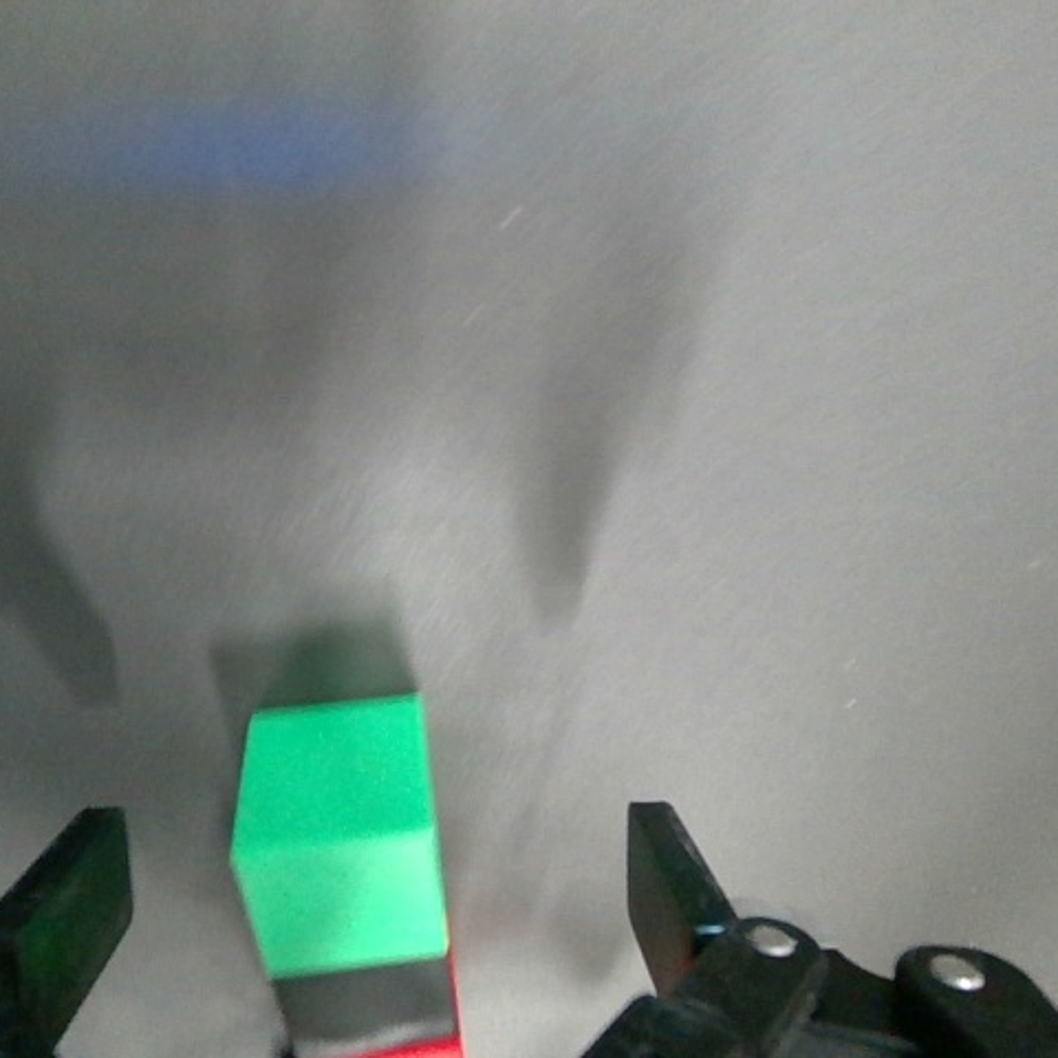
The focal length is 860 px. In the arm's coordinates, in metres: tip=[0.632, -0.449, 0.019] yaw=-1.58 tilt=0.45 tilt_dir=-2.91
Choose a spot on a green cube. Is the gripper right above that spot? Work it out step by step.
Green cube: at (336, 865)
Going straight down, the gripper lands at: (380, 861)
Gap right in the picture ~ -0.008 m
Gap up in the picture ~ 0.011 m
Picture right, in the arm's axes = (cos(yaw), sin(yaw)) = (cos(-1.58), sin(-1.58)) = (-0.009, -1.000)
Picture up, in the arm's axes = (-sin(yaw), cos(yaw)) = (1.000, -0.009)
Move = gap right * picture right + gap up * picture up = -0.008 * (-0.009, -1.000) + 0.011 * (1.000, -0.009) = (0.011, 0.008) m
Target = tip + move = (0.632, -0.449) + (0.011, 0.008) = (0.643, -0.441) m
Length of the move = sqrt(0.011**2 + 0.008**2) = 0.014 m
Lined up (within 0.02 m)? 0.014 < 0.02, so yes
